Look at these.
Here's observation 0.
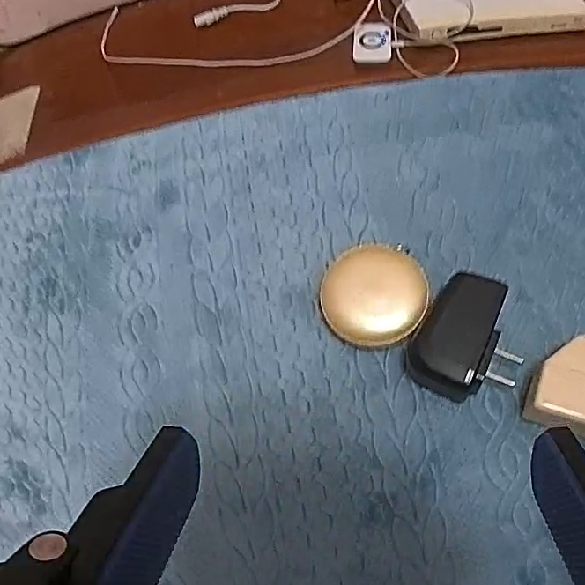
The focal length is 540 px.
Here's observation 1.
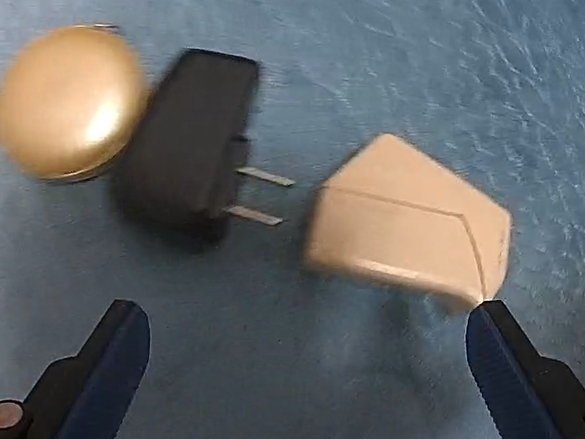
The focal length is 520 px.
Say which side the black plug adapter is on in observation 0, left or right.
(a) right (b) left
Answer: (a)
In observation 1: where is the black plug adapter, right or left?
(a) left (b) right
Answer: (a)
